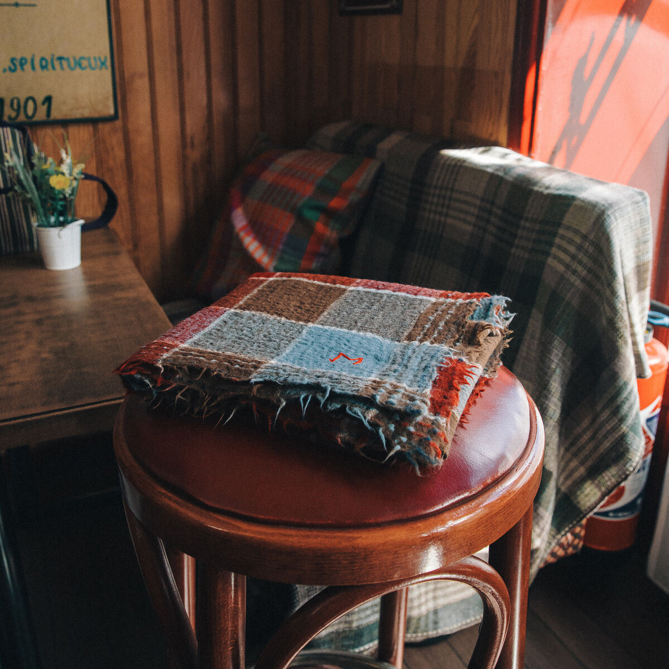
What's your best estimate of how long the round leather stool seat located at column 324, row 471 is (centimetres)? Digits only.
32.7

Confirm or deny: the white container located at column 61, row 245 is wider than 4 cm. Yes or no?
Yes.

Which is farther away in this picture, the folded patchwork scarf located at column 333, row 360 or the white container located at column 61, row 245?
white container

